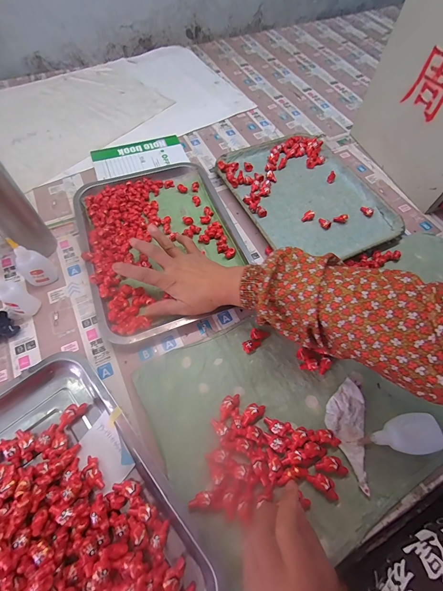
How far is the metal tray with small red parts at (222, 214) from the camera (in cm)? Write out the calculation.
Edge pixels: (148, 170), (184, 326)
Actual span ≈ 28.9 cm
Apparent span = √((184 − 148)² + (326 − 170)²) = 160 px
Focal length ≈ 280 px
Distance from the camera = focal length × actual span ÷ apparent span = 280 × 28.9 ÷ 160 = 50.6 cm
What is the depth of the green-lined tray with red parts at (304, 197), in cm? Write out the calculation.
Edge pixels: (216, 162), (404, 231)
Actual span ≈ 40.1 cm
Apparent span = √((404 − 216)² + (231 − 162)²) = 200 px
Distance from the camera = focal length × actual span ÷ apparent span = 280 × 40.1 ÷ 200 = 56.1 cm
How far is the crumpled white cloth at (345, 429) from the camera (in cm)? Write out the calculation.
Edge pixels: (354, 382), (360, 489)
Actual span ≈ 13.9 cm
Apparent span = √((360 − 354)² + (489 − 382)²) = 107 px
Distance from the camera = focal length × actual span ÷ apparent span = 280 × 13.9 ÷ 107 = 36.4 cm
